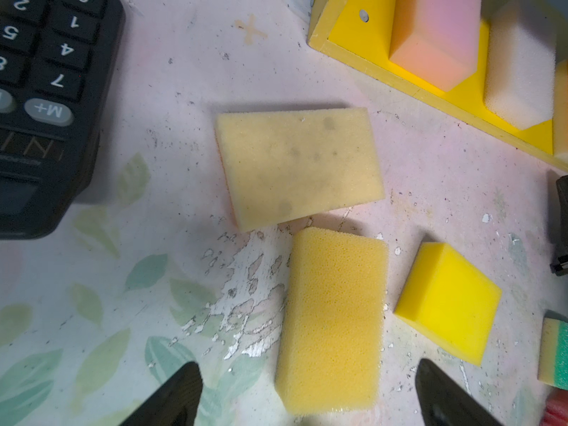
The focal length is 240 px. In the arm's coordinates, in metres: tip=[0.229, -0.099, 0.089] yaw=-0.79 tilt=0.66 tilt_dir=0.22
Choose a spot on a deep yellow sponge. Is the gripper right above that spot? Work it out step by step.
Deep yellow sponge: pixel (330, 347)
Spot straight below the gripper: (258, 319)
Offset right in the image ≈ 0.042 m
Offset up in the image ≈ -0.015 m
Image right, in the arm's axes = (cos(yaw), sin(yaw)) = (cos(-0.79), sin(-0.79)) = (0.704, -0.710)
Image up, in the arm's axes = (-sin(yaw), cos(yaw)) = (0.710, 0.704)
Move = offset right × image right + offset up × image up = 0.042 × (0.704, -0.710) + (-0.015) × (0.710, 0.704) = (0.019, -0.040) m
New position = tip + move = (0.229, -0.099) + (0.019, -0.040) = (0.248, -0.139) m
Distance to move = √(0.019² + (-0.040)²) = 0.044 m
Lined up (within 0.02 m)? 0.044 ≥ 0.02, so no
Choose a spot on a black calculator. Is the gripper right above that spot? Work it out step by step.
Black calculator: pixel (46, 45)
Spot straight below the gripper: (258, 319)
Offset right in the image ≈ -0.112 m
Offset up in the image ≈ 0.141 m
Image right, in the arm's axes = (cos(yaw), sin(yaw)) = (cos(-0.79), sin(-0.79)) = (0.704, -0.710)
Image up, in the arm's axes = (-sin(yaw), cos(yaw)) = (0.710, 0.704)
Move = offset right × image right + offset up × image up = -0.112 × (0.704, -0.710) + 0.141 × (0.710, 0.704) = (0.021, 0.179) m
New position = tip + move = (0.229, -0.099) + (0.021, 0.179) = (0.250, 0.080) m
Distance to move = √(0.021² + 0.179²) = 0.180 m
Lined up (within 0.02 m)? 0.180 ≥ 0.02, so no
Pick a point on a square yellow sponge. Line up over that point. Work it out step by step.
Square yellow sponge: pixel (448, 302)
Spot straight below the gripper: (258, 319)
Offset right in the image ≈ 0.155 m
Offset up in the image ≈ 0.004 m
Image right, in the arm's axes = (cos(yaw), sin(yaw)) = (cos(-0.79), sin(-0.79)) = (0.704, -0.710)
Image up, in the arm's axes = (-sin(yaw), cos(yaw)) = (0.710, 0.704)
Move = offset right × image right + offset up × image up = 0.155 × (0.704, -0.710) + 0.004 × (0.710, 0.704) = (0.112, -0.107) m
New position = tip + move = (0.229, -0.099) + (0.112, -0.107) = (0.341, -0.206) m
Distance to move = √(0.112² + (-0.107)²) = 0.155 m
Lined up before the move (within 0.02 m)? 0.155 ≥ 0.02, so no
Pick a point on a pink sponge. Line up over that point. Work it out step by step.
Pink sponge: pixel (434, 40)
Spot straight below the gripper: (258, 319)
Offset right in the image ≈ 0.126 m
Offset up in the image ≈ 0.200 m
Image right, in the arm's axes = (cos(yaw), sin(yaw)) = (cos(-0.79), sin(-0.79)) = (0.704, -0.710)
Image up, in the arm's axes = (-sin(yaw), cos(yaw)) = (0.710, 0.704)
Move = offset right × image right + offset up × image up = 0.126 × (0.704, -0.710) + 0.200 × (0.710, 0.704) = (0.231, 0.051) m
New position = tip + move = (0.229, -0.099) + (0.231, 0.051) = (0.460, -0.048) m
Distance to move = √(0.231² + 0.051²) = 0.237 m
Lined up before the move (within 0.02 m)? 0.237 ≥ 0.02, so no
